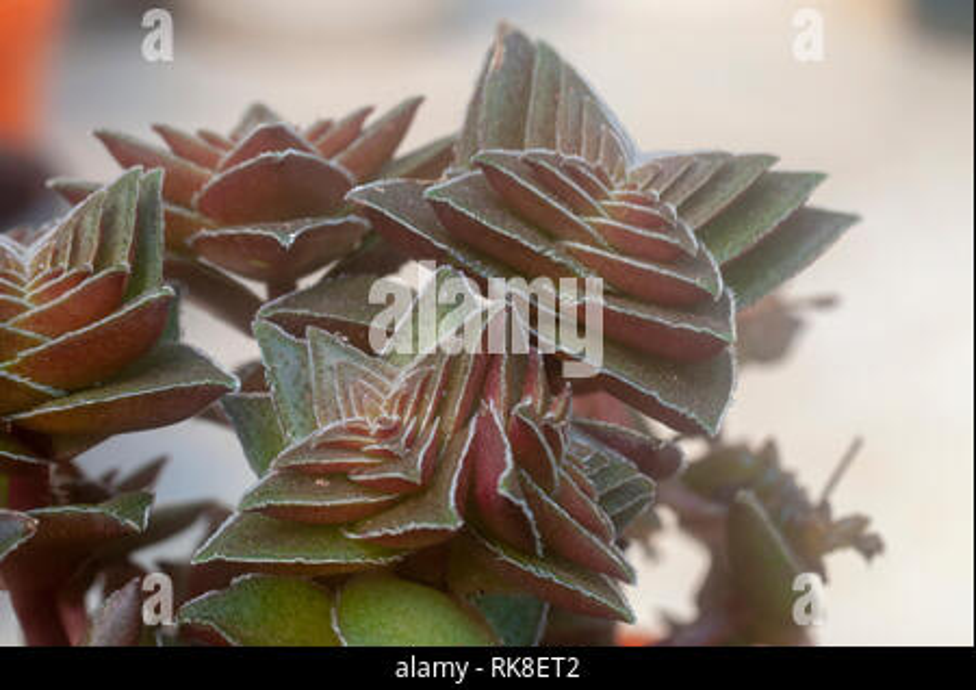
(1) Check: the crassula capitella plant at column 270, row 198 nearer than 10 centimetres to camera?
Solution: No
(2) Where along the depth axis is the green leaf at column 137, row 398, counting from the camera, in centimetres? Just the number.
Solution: 16.1
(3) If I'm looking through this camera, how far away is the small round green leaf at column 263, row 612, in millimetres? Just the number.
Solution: 160
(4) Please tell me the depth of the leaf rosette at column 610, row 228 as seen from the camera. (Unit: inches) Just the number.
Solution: 6.5
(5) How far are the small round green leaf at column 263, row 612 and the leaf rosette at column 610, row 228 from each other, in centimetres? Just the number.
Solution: 4.5
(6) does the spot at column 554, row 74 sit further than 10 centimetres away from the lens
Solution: Yes
